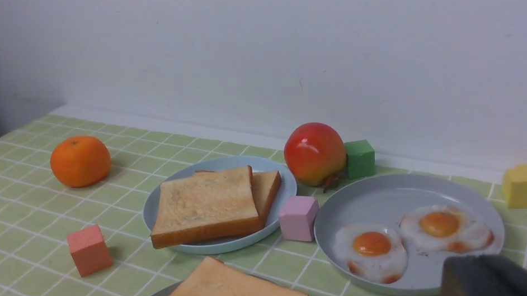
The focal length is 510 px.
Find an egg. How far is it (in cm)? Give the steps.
Pixel: (368, 249)
Edges: (333, 243), (407, 260)
Size in the image = sqrt((407 - 333)^2 + (260 - 243)^2) = 76 px
Physical size ≈ 7.6 cm
Distance from the camera = focal length * physical size / size in the image = 510 * 7.6 / 76 = 51.0 cm
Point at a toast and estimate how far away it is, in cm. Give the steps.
Pixel: (207, 210)
Edges: (157, 214), (253, 199)
Size in the image = sqrt((253 - 157)^2 + (214 - 199)^2) = 97 px
Physical size ≈ 10.9 cm
Distance from the camera = focal length * physical size / size in the image = 510 * 10.9 / 97 = 57.3 cm
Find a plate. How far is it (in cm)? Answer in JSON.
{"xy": [373, 200], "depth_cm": 59.1}
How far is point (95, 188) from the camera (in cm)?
71.2
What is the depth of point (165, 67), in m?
0.809
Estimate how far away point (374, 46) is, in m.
0.616
